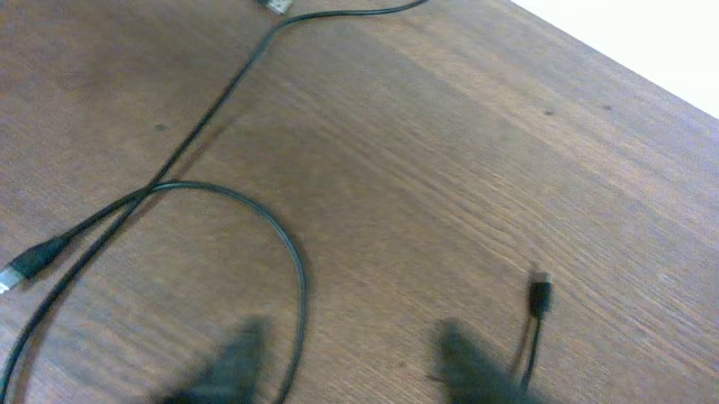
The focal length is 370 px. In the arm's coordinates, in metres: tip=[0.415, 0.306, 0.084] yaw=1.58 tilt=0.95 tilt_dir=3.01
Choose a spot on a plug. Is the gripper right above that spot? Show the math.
Plug: at (539, 294)
Going straight down, the gripper lands at: (319, 365)
Gap right in the image ≈ 0.125 m
Gap up in the image ≈ 0.041 m
Image right, in the arm's axes = (cos(yaw), sin(yaw)) = (cos(1.58), sin(1.58)) = (-0.009, 1.000)
Image up, in the arm's axes = (-sin(yaw), cos(yaw)) = (-1.000, -0.009)
Move = gap right × image right + gap up × image up = 0.125 × (-0.009, 1.000) + 0.041 × (-1.000, -0.009) = (-0.042, 0.125) m
New position = tip + move = (0.415, 0.306) + (-0.042, 0.125) = (0.373, 0.431) m
Length of the move = √((-0.042)² + 0.125²) = 0.132 m
Lined up (within 0.02 m)? 0.132 ≥ 0.02, so no
